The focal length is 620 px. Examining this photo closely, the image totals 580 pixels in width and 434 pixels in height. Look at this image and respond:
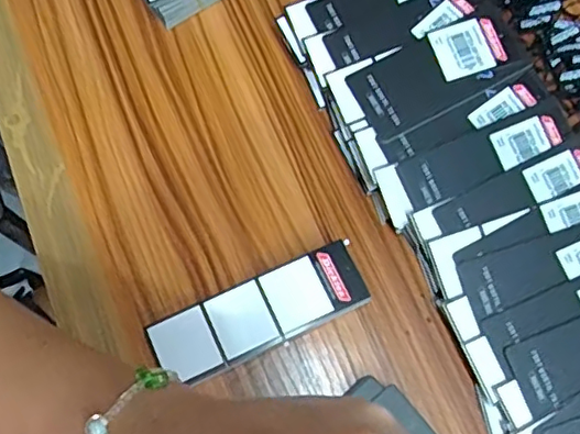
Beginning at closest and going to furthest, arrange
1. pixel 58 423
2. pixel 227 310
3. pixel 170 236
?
pixel 58 423
pixel 227 310
pixel 170 236

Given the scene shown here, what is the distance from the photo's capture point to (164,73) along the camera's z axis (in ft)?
1.36

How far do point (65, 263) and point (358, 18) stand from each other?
0.772 ft

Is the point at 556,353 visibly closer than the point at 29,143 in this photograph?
Yes

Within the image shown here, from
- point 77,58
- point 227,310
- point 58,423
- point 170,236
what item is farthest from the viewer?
point 77,58

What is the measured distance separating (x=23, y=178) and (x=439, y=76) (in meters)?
0.26

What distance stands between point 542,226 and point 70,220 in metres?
0.28

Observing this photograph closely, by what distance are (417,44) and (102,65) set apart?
0.20m

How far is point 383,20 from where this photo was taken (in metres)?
0.40

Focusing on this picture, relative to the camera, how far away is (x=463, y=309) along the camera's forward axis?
35.0 centimetres

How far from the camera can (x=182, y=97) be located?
40.8 centimetres

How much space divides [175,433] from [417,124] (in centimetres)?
24.9

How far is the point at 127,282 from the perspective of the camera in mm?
364

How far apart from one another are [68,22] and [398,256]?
27.1 centimetres

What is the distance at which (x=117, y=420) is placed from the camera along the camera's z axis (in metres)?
0.20

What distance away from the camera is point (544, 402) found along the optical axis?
0.33 m

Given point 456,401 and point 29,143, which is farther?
point 29,143

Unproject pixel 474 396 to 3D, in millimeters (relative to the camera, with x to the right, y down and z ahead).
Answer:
(104, 101, 348)

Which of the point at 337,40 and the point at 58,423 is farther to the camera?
the point at 337,40

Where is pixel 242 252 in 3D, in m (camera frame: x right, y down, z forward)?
(-0.029, 0.021, 0.376)

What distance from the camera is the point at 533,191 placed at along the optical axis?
1.195 ft

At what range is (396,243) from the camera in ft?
1.23

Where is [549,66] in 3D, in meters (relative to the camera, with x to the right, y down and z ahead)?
(0.174, -0.101, 0.416)
